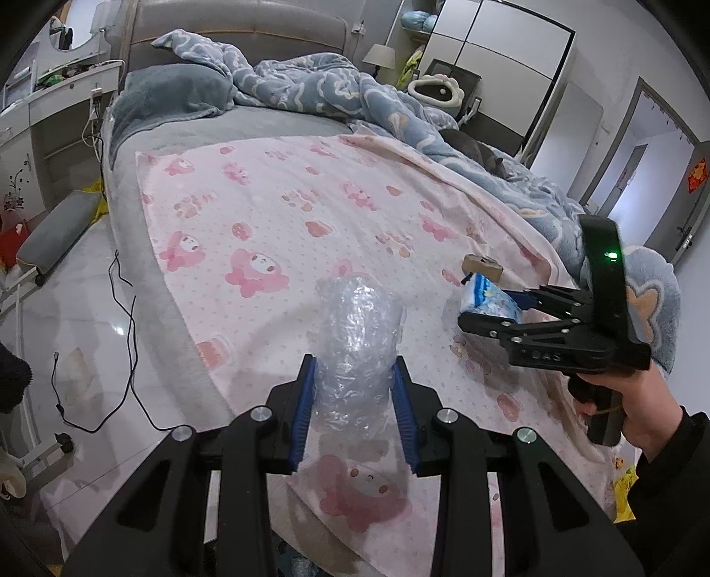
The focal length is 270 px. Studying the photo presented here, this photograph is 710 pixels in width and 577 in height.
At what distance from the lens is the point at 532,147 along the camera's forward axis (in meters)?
1.543

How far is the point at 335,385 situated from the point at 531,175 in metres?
1.090

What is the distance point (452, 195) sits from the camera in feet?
1.335

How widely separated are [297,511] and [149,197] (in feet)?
1.310

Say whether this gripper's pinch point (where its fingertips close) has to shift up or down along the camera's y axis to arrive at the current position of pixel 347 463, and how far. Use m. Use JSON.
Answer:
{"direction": "down", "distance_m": 0.078}

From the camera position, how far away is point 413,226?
1.218 feet

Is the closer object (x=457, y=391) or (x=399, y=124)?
(x=457, y=391)

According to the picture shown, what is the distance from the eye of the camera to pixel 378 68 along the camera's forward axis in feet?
5.720

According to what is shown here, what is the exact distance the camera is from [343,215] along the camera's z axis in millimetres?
341

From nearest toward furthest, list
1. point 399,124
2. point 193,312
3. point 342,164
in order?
point 193,312, point 342,164, point 399,124

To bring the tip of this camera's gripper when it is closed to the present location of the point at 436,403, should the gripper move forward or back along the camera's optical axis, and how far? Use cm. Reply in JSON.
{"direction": "back", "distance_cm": 4.5}

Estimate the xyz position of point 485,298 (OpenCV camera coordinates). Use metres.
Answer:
(0.120, 0.004, 0.226)

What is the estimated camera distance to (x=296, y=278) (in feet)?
0.808

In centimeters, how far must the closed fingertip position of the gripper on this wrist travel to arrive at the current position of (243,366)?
9.9

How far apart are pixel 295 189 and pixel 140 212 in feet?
0.748

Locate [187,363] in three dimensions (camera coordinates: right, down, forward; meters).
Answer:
(-0.130, 0.054, 0.181)

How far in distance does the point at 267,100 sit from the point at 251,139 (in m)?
0.396

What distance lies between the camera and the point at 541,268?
0.343 meters

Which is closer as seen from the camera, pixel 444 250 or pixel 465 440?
pixel 465 440

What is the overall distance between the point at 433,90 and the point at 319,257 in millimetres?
1988

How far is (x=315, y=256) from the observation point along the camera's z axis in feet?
0.895

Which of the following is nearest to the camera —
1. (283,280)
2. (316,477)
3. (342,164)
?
(316,477)

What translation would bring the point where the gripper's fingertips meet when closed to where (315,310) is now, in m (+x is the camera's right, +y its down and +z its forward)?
(-0.031, -0.021, 0.098)

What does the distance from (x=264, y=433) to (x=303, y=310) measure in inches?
6.29

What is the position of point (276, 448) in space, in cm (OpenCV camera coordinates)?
(-2.1, 4.3, 6.5)

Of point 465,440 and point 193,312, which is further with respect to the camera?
point 193,312

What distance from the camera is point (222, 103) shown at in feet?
1.975
